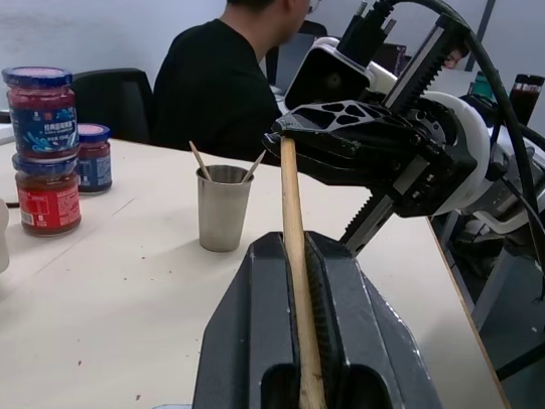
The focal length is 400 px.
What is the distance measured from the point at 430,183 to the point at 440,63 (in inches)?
2.34

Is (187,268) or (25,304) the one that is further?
(187,268)

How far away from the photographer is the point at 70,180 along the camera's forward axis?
0.425 m

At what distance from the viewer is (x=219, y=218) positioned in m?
0.430

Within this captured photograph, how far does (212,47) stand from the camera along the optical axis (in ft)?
3.029

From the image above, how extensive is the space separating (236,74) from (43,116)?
23.02 inches

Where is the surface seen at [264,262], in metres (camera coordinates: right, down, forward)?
(-0.002, 0.011, 0.077)

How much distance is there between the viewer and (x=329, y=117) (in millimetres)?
179

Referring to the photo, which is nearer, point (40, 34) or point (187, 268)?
point (187, 268)

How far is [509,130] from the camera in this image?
214mm

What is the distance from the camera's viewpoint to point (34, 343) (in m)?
0.294

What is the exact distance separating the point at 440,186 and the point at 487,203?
0.083 metres

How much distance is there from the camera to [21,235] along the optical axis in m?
0.429

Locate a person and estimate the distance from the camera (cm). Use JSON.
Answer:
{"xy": [235, 69], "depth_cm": 90.7}

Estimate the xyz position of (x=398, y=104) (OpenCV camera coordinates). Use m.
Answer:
(0.063, -0.050, 0.203)

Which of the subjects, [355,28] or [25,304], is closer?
[355,28]

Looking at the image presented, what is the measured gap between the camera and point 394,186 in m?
0.213
